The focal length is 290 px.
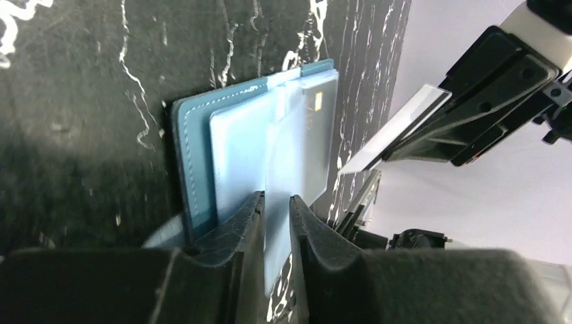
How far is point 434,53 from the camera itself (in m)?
0.597

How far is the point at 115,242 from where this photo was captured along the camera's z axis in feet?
0.283

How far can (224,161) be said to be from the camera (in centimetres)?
11.1

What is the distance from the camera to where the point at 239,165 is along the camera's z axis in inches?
4.78

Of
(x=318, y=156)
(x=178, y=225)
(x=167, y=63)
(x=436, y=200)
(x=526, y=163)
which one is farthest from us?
(x=436, y=200)

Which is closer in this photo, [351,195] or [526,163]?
[351,195]

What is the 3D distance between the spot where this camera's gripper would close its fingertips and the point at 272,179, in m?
0.010

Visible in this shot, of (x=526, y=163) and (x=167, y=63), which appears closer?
(x=167, y=63)

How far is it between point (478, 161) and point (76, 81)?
73.2 centimetres

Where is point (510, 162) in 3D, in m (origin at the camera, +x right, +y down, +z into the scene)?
(0.477, -0.005, 0.596)

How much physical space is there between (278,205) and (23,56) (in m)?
0.123

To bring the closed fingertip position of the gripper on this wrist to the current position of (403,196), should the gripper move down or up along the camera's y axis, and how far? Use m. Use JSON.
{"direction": "down", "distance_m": 0.060}

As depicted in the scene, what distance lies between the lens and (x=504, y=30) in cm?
22.0

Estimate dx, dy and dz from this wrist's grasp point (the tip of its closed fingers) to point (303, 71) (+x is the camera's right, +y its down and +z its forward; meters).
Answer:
(0.016, -0.073, 0.024)

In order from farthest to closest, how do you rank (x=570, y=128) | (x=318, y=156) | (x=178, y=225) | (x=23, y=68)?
(x=570, y=128) → (x=318, y=156) → (x=178, y=225) → (x=23, y=68)

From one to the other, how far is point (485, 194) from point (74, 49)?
76.3 centimetres

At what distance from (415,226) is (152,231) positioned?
750 mm

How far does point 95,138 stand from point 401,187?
2.410 feet

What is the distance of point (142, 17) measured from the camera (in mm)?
78

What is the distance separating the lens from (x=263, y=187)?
144 mm

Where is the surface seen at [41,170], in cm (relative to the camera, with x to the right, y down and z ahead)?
(-5.4, 0.1, 6.5)

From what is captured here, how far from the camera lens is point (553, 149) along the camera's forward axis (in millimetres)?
559

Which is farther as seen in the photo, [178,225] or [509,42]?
[509,42]

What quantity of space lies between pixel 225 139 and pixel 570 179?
0.738 meters

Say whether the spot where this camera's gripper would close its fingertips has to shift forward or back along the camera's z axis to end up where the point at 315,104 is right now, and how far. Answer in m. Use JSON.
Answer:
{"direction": "forward", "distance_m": 0.030}

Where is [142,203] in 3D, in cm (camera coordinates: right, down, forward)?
(-4.4, 1.2, 9.2)

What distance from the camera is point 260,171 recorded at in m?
0.138
